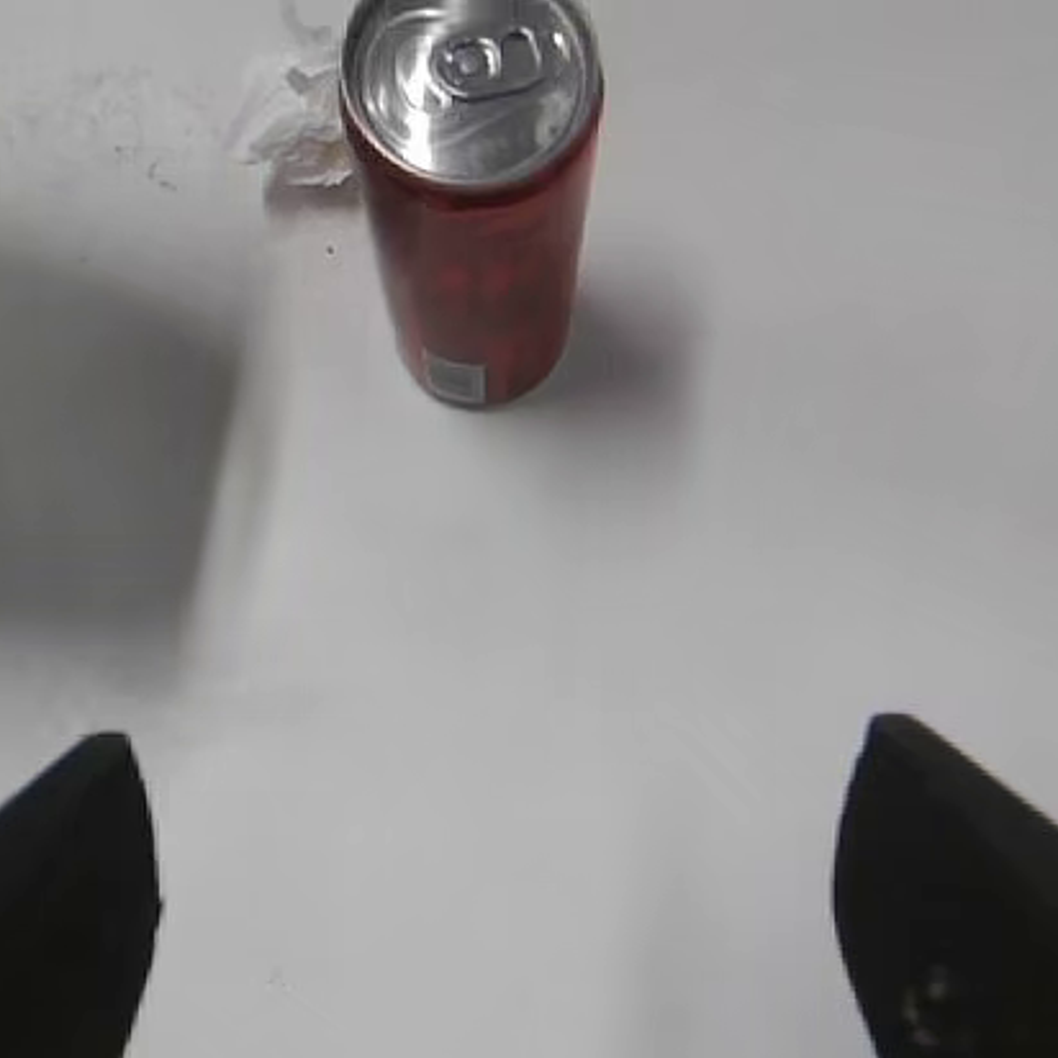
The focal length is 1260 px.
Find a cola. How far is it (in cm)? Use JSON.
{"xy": [471, 201], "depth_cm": 26.2}
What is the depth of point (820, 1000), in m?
0.367
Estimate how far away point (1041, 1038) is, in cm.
8.4
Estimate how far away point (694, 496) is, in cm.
39.2
